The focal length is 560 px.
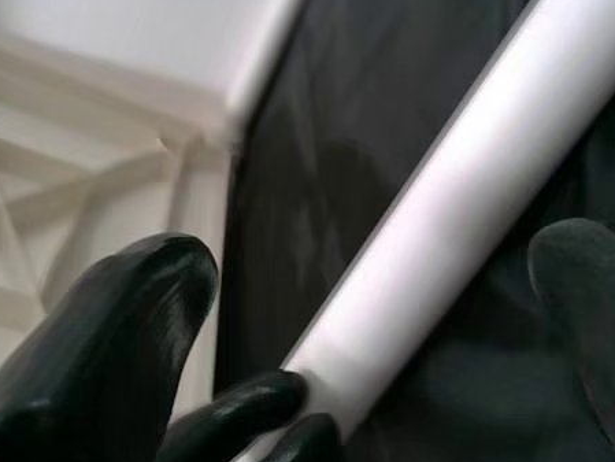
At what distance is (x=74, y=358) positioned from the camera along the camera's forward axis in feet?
0.206

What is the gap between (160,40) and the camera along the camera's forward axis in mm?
599

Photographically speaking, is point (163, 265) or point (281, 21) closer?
point (163, 265)

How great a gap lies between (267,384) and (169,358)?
0.102 meters

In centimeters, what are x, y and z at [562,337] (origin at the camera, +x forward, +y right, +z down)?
(9.4, 4.3, 1.8)

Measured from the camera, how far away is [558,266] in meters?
0.092

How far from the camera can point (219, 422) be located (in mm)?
175

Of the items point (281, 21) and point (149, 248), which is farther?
point (281, 21)

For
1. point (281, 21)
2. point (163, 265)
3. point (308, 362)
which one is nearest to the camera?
point (163, 265)

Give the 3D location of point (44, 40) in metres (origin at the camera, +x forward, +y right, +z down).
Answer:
(0.595, -0.281, -0.204)

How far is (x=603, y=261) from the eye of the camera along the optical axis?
0.080 meters

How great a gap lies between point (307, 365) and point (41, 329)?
0.127 m

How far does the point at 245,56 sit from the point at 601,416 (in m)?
0.580

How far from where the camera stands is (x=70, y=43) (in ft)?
1.960

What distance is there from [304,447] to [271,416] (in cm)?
1.4

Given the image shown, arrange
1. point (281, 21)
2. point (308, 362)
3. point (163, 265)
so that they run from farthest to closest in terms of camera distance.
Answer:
1. point (281, 21)
2. point (308, 362)
3. point (163, 265)

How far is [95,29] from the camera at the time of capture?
59.0 centimetres

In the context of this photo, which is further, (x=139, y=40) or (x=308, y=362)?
(x=139, y=40)

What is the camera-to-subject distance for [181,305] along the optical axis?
87 millimetres

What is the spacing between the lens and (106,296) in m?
0.071

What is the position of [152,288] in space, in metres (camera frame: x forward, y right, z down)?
(0.078, -0.021, 0.008)

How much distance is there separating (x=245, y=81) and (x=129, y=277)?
56.0 centimetres
